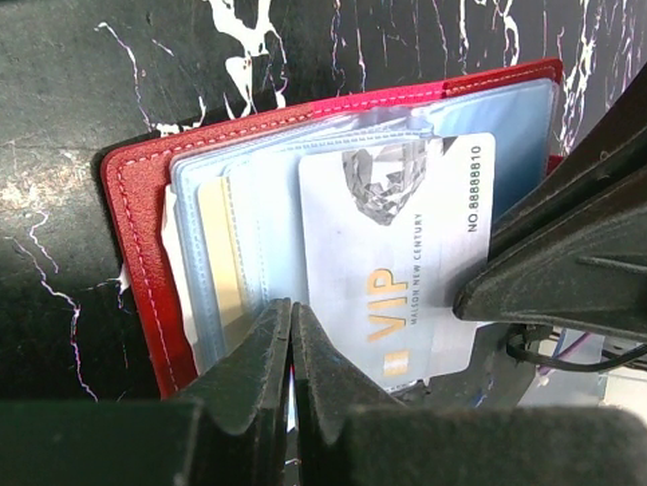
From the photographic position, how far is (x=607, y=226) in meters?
0.142

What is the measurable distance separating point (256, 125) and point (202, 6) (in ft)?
0.101

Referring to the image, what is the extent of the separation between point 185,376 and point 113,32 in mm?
84

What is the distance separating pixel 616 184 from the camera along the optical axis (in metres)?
0.149

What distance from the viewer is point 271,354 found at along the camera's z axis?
100 millimetres

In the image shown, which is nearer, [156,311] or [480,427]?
[480,427]

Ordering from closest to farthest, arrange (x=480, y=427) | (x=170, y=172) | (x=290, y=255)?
(x=480, y=427), (x=170, y=172), (x=290, y=255)

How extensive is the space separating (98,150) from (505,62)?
0.736 feet

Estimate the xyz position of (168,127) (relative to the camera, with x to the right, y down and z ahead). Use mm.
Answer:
(-37, -27, 123)

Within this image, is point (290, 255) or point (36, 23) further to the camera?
point (290, 255)

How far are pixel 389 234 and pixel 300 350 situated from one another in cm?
5.3

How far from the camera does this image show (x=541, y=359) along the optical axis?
0.379 metres

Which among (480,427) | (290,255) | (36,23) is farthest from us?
(290,255)

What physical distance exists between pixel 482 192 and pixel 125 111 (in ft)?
0.308

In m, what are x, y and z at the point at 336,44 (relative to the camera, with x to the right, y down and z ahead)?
(0.004, -0.062, 0.166)

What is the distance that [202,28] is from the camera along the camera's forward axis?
0.126 meters

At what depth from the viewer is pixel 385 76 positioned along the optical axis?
0.622ft

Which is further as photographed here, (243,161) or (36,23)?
(243,161)

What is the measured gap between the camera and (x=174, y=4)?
0.119 m

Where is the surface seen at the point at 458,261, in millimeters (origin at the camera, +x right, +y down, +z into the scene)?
(39, 6, 156)

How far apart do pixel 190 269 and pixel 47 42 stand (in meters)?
0.057

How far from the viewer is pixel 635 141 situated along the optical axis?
157 mm

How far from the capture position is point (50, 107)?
10.1cm
